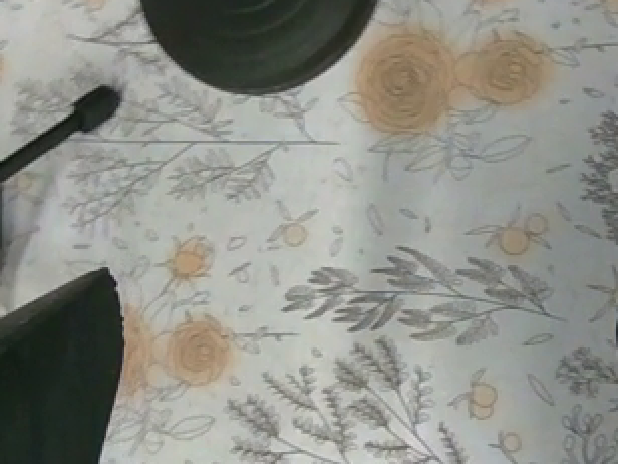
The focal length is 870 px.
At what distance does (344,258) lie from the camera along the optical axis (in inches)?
13.91

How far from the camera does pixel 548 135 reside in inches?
12.98

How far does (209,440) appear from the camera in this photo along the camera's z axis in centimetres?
36.7

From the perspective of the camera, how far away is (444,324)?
339mm

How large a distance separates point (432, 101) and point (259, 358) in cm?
12.6

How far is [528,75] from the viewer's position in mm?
333

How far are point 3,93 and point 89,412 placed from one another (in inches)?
12.10

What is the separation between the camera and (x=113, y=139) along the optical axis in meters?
0.389

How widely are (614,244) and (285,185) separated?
13.4cm

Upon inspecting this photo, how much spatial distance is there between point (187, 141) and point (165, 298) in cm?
6.8

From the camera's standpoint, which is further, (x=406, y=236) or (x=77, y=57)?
(x=77, y=57)

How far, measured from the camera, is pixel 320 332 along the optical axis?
0.355 m

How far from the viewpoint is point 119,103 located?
1.264 ft

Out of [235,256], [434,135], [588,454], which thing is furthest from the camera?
[235,256]

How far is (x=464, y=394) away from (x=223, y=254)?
115 mm

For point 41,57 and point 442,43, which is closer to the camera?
point 442,43

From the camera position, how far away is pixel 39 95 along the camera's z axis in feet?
1.320

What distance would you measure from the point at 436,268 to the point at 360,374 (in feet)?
0.172

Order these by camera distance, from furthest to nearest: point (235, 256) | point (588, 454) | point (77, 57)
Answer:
point (77, 57)
point (235, 256)
point (588, 454)

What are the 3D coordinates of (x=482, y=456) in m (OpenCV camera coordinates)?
(0.067, 0.086, 0.332)

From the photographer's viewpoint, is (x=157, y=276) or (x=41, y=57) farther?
(x=41, y=57)

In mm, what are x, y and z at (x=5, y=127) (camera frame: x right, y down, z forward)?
(-139, -48, 407)

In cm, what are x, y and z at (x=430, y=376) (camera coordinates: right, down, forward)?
(4.8, 5.6, 34.0)
